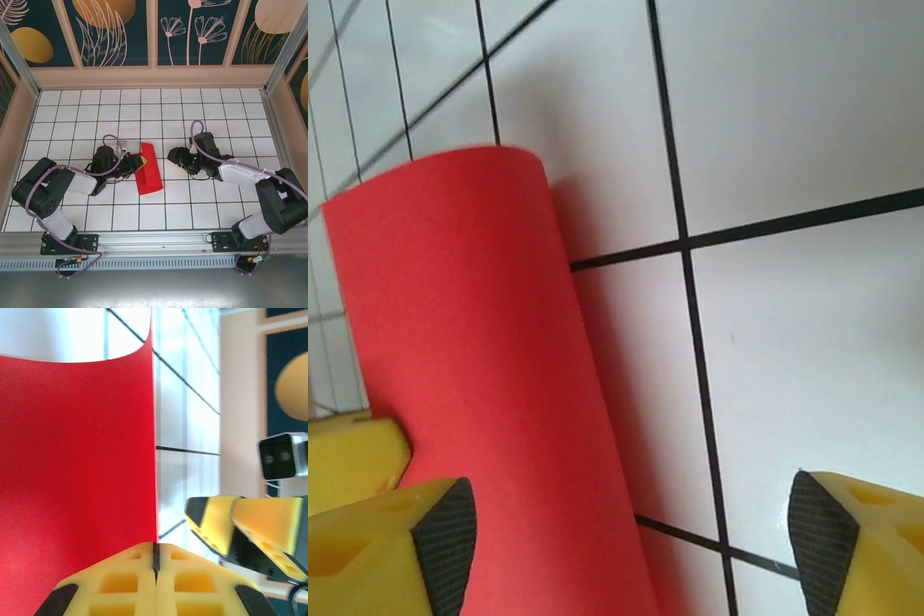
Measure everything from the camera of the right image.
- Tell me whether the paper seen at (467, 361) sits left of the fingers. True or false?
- true
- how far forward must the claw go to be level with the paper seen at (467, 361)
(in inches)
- about 2.7 inches
